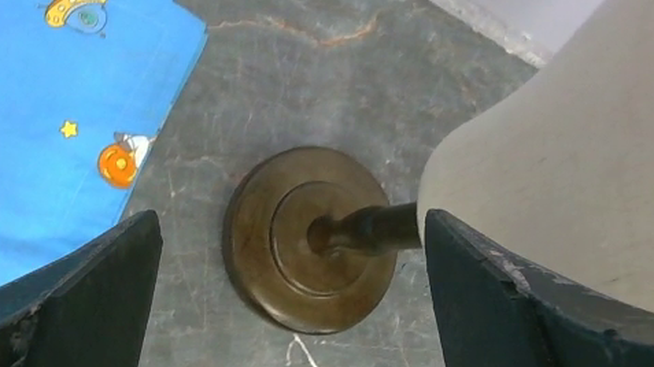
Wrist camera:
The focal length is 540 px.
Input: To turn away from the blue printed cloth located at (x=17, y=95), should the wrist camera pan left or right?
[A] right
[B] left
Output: [A]
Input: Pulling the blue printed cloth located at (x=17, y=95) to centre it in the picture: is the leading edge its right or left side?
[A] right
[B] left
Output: [A]
